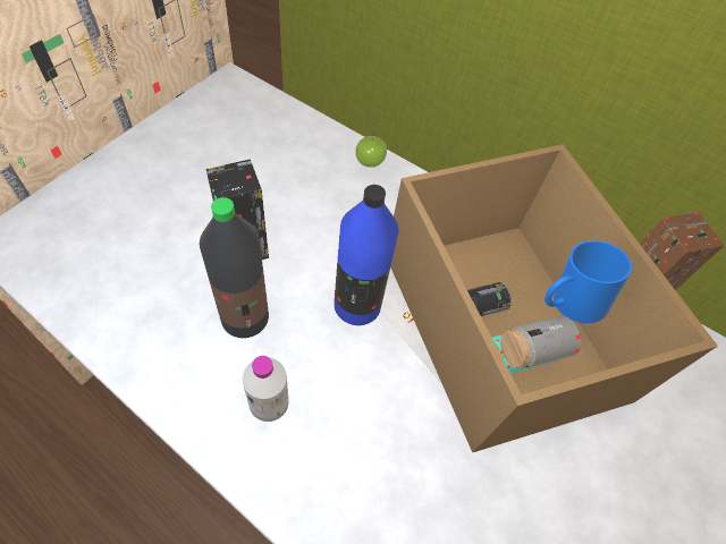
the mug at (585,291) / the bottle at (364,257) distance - 33.1 centimeters
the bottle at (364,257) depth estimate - 79.7 centimeters
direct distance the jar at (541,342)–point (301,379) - 39.0 centimeters
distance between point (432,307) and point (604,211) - 31.1 centimeters
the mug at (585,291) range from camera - 82.0 centimeters
